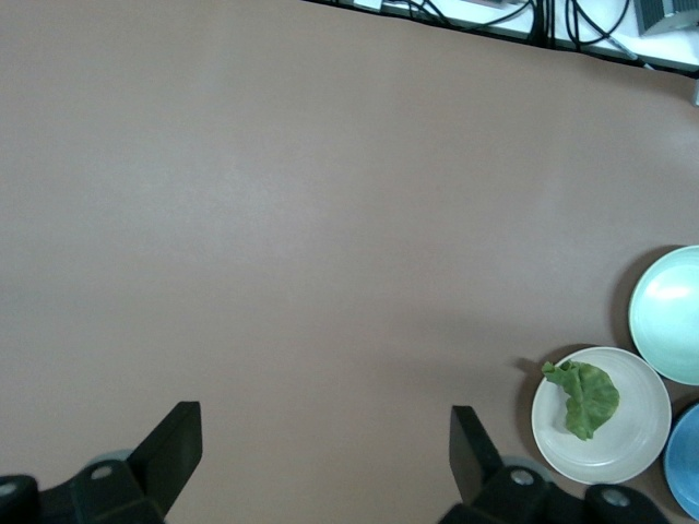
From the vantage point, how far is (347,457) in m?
0.62

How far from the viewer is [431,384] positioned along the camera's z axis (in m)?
0.62

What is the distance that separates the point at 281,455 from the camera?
61.8 cm

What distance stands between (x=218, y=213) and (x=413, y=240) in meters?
0.28

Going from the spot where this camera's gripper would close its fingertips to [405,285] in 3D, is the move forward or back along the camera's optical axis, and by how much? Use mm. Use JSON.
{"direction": "forward", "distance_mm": 450}

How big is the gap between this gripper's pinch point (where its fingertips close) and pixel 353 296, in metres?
0.45

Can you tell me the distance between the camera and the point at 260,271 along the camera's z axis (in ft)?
2.01

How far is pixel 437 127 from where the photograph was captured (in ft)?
2.00

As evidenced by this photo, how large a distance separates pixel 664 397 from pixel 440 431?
31.9 centimetres

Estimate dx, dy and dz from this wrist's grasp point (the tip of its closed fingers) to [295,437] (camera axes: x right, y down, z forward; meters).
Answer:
(-0.074, 0.188, 0.454)

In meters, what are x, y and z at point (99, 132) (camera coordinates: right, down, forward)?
(-0.366, -0.194, 0.607)

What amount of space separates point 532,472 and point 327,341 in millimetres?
520

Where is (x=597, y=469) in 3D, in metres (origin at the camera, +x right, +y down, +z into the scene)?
(0.357, 0.296, 0.611)

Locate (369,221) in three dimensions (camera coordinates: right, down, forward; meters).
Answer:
(0.024, -0.066, 0.612)

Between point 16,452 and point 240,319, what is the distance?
38.3 centimetres

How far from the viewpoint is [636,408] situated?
0.61 m

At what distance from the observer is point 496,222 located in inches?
24.14

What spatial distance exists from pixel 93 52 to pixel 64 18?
2.46 inches

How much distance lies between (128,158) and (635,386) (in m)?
0.80

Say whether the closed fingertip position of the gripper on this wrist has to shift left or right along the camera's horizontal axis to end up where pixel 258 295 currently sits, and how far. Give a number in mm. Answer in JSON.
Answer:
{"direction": "left", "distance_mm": 127}

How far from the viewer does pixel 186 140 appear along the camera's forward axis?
0.61 m

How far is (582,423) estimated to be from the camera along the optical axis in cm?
59.5
